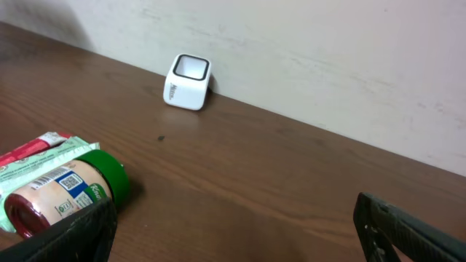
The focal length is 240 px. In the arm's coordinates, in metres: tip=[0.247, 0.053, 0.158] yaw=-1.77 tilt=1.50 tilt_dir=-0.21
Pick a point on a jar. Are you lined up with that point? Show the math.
Jar: at (89, 179)
Where the gripper would land if lowered straight down: below the picture
Error right in the picture ≈ -0.115 m
Error up in the picture ≈ 0.104 m
Picture right, in the arm's axes = (cos(yaw), sin(yaw)) = (cos(-1.77), sin(-1.77)) = (-0.198, -0.980)
Picture up, in the arm's axes = (-sin(yaw), cos(yaw)) = (0.980, -0.198)
Move = error right * picture right + error up * picture up = -0.115 * (-0.198, -0.980) + 0.104 * (0.980, -0.198) = (0.125, 0.092) m
Goal = tip + move = (0.247, 0.053) + (0.125, 0.092) = (0.372, 0.145) m
Length of the move = sqrt(0.125^2 + 0.092^2) = 0.155 m
Lined up (within 0.02 m)? 0.155 >= 0.02, so no
